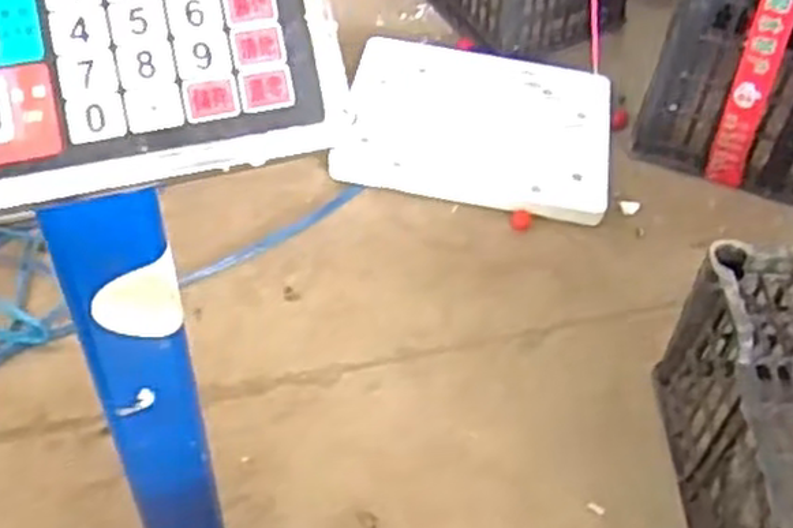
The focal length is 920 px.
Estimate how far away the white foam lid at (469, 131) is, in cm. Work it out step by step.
Edge pixels: (348, 107), (611, 152)
Physical span: about 35.8 cm
Span in the image = sqrt((611 - 348)^2 + (152 - 107)^2) = 267 px
Distance from the camera = focal length * physical span / span in the image = 920 * 35.8 / 267 = 123.4 cm
